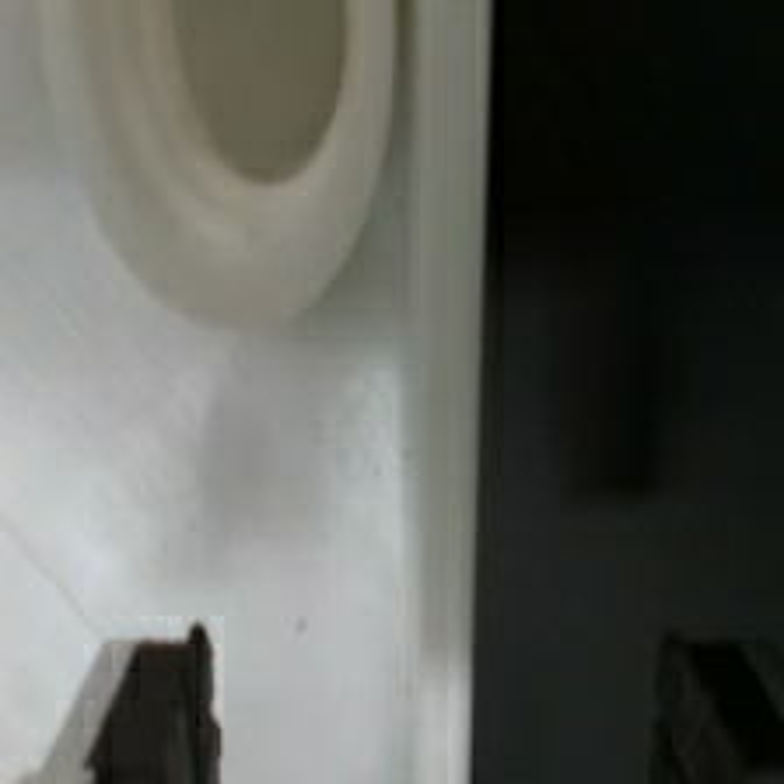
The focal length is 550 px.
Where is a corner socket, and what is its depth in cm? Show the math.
Position in the image: (246, 141)
Endpoints: (75, 164), (383, 164)
Size in pixels = 383 - 75 = 308 px
Real size ≈ 4.3 cm
Distance from the camera = focal length · real size / size in pixels = 550 · 4.3 / 308 = 7.7 cm
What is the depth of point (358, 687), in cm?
10.3
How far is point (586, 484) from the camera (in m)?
0.10
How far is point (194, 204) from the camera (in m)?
0.08
